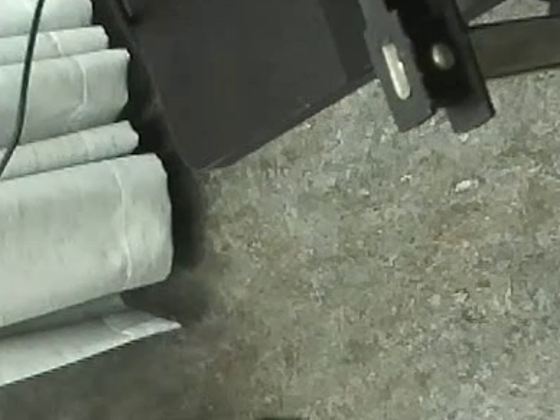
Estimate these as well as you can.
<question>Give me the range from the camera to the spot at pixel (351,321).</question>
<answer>165.2 cm.</answer>
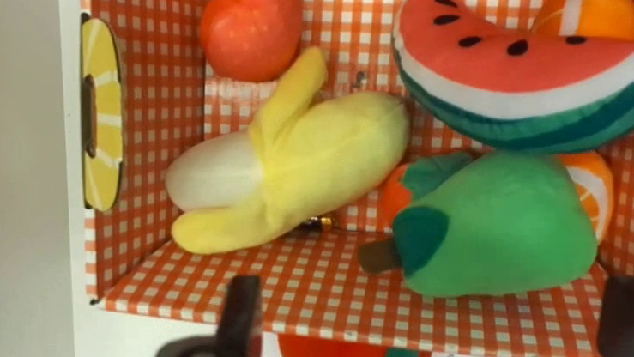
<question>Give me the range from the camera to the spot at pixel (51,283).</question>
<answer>39.0 cm.</answer>
